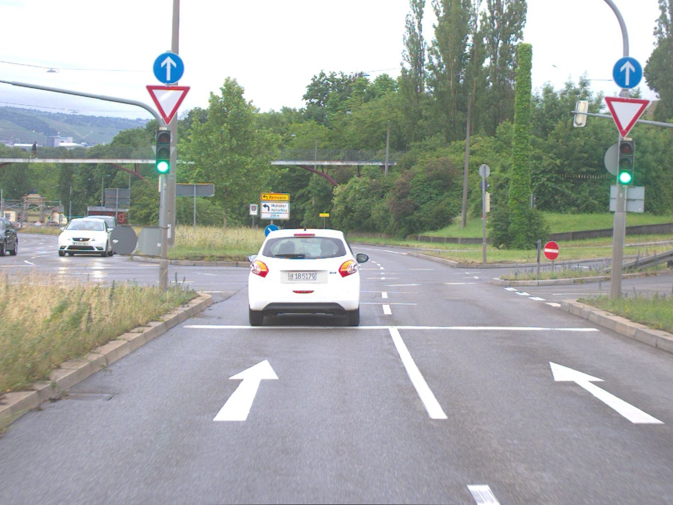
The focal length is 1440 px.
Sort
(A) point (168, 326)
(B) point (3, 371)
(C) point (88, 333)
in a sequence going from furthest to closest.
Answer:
(A) point (168, 326) → (C) point (88, 333) → (B) point (3, 371)

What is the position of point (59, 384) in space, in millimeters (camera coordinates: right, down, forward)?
(-2455, 1162, 12729)

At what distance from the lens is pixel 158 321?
64.8 feet

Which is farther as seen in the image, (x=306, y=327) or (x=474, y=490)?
(x=306, y=327)

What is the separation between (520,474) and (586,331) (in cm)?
1266

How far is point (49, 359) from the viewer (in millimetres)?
12773

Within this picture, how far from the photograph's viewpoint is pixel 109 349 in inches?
621

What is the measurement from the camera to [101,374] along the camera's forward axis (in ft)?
47.6

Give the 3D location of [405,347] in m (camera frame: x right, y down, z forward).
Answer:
(0.86, 1.18, 17.97)

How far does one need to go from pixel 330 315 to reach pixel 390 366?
18.7 feet

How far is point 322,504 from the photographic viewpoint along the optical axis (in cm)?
804

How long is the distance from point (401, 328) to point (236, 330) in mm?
2452

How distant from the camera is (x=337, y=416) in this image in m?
11.6

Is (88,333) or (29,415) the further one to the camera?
(88,333)

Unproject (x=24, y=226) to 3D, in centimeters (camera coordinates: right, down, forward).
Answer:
(-1121, -92, 5166)

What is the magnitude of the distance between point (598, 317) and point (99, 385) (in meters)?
12.1

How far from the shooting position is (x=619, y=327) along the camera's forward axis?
2189cm

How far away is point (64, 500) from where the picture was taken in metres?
8.03

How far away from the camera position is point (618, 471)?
926 centimetres

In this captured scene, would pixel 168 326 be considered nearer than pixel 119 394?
No

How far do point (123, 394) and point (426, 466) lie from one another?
4512 millimetres

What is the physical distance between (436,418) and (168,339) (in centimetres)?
807

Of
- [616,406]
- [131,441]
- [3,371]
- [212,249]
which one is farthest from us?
[212,249]
